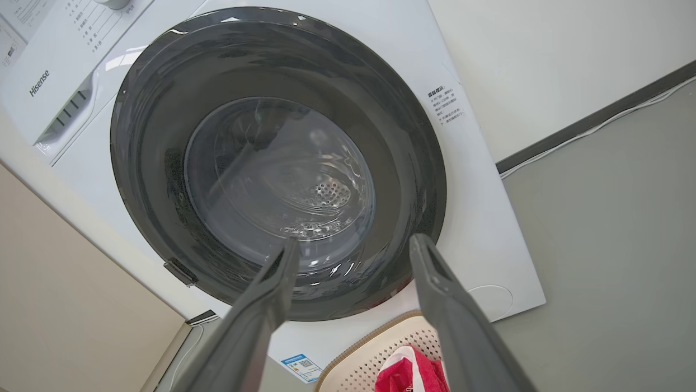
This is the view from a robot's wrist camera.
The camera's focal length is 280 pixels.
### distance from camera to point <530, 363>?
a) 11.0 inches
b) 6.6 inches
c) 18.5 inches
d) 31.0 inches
c) 18.5 inches

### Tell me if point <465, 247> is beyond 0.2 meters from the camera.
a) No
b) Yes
b) Yes

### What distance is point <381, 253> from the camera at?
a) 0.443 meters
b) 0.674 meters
a) 0.443 meters

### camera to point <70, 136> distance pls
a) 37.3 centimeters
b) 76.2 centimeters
a) 37.3 centimeters

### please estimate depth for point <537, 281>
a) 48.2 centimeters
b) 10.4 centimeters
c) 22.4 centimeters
a) 48.2 centimeters

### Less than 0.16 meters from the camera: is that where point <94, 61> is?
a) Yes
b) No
b) No

